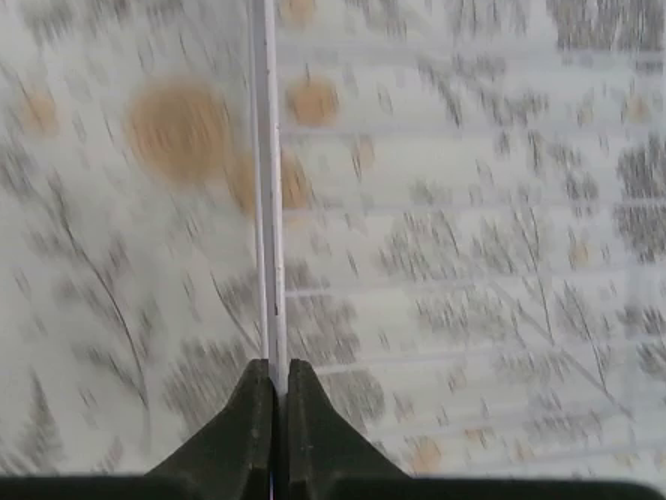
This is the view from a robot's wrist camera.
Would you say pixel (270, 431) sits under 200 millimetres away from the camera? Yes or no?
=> Yes
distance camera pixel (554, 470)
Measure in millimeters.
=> Approximately 293 millimetres
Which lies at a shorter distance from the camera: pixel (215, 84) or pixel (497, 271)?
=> Pixel (215, 84)
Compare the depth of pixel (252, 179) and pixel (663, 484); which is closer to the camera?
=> Pixel (252, 179)
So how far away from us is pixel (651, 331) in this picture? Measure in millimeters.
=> Approximately 304 millimetres
